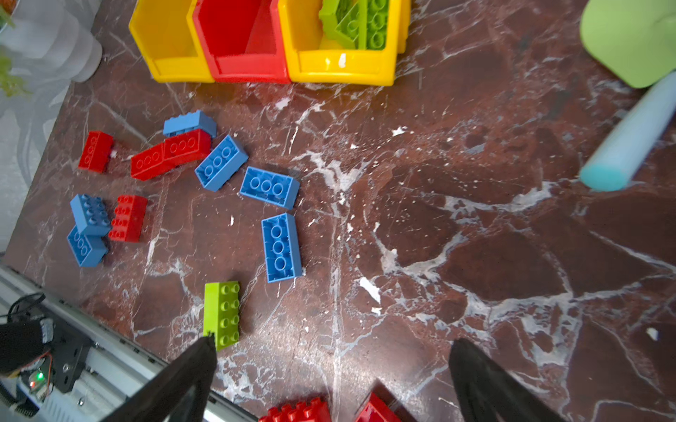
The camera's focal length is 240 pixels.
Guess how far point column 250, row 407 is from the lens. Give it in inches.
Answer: Roughly 10.0 in from the viewpoint.
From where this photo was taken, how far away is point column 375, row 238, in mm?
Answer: It's about 245 mm away.
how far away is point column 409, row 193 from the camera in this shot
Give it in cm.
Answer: 24.3 cm, roughly.
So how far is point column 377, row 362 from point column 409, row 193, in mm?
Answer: Somewhere around 155 mm.
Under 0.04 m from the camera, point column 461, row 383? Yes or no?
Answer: No.
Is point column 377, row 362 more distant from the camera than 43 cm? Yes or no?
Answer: No.
